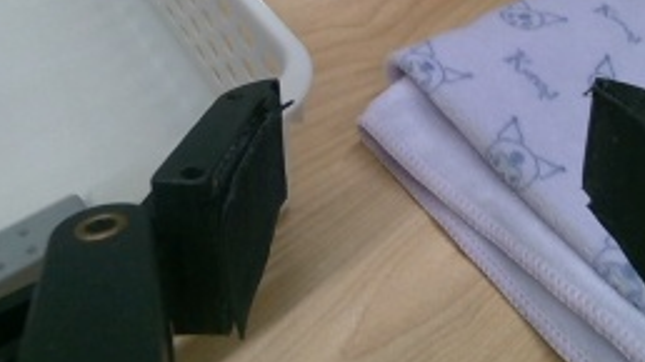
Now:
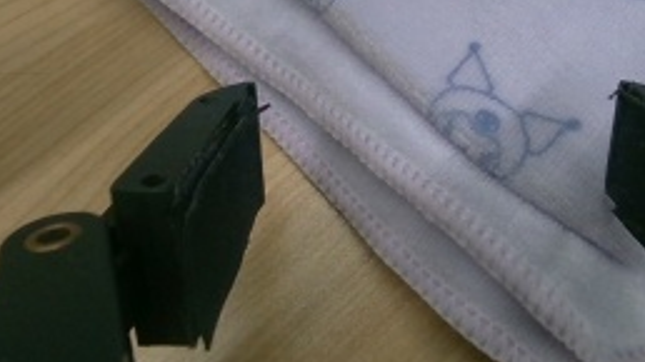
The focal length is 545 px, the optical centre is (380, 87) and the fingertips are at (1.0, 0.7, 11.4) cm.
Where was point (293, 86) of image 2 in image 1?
[498, 235]
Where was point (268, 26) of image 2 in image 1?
[480, 194]
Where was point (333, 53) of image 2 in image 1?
[526, 217]
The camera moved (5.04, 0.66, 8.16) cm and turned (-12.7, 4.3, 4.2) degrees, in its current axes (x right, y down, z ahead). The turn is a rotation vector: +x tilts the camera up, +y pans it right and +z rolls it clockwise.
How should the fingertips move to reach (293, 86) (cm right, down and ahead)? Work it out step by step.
In image 1: (498, 235)
Lens distortion: small
Corrected for the turn = (498, 235) rotated by (12.7, -4.3, -4.2) degrees = (458, 103)
Parallax in x = 458 - 293 = 165 px
Pixels from centre = 458 - 380 = 78 px
Depth = (focal length * move right - pixels from centre * move ahead) / parallax = (545 * 5.04 - 78 * 8.16) / 165 = (2746.8 - 636.48) / 165 = 2110.32 / 165 = 12.8 cm
Right of the camera = (x - centre x) * depth / focal length = (293 - 380) * 12.8 / 545 = -2.0 cm
Down from the camera = (y - centre y) * depth / focal length = (86 - 87) * 12.8 / 545 = 0.0 cm
From the fingertips = (right, down, depth) - fingertips = (-2.0, 0.0, 12.8) - (1.0, 0.7, 11.4) = (-3.0, -0.7, 1.4) cm
If I closed now, would that point be between the fingertips? no
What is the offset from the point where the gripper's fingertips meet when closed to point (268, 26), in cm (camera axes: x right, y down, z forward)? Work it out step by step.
In image 1: (480, 194)
Lens distortion: small
Corrected for the turn = (480, 194) rotated by (12.7, -4.3, -4.2) degrees = (440, 66)
Parallax in x = 440 - 268 = 172 px
Pixels from centre = 440 - 380 = 60 px
Depth = (focal length * move right - pixels from centre * move ahead) / parallax = (545 * 5.04 - 60 * 8.16) / 172 = (2746.8 - 489.6) / 172 = 2257.2 / 172 = 13.1 cm
Right of the camera = (x - centre x) * depth / focal length = (268 - 380) * 13.1 / 545 = -2.7 cm
Down from the camera = (y - centre y) * depth / focal length = (26 - 87) * 13.1 / 545 = -1.5 cm
From the fingertips = (right, down, depth) - fingertips = (-2.7, -1.5, 13.1) - (1.0, 0.7, 11.4) = (-3.7, -2.2, 1.7) cm
If I closed now, would that point be between the fingertips? no
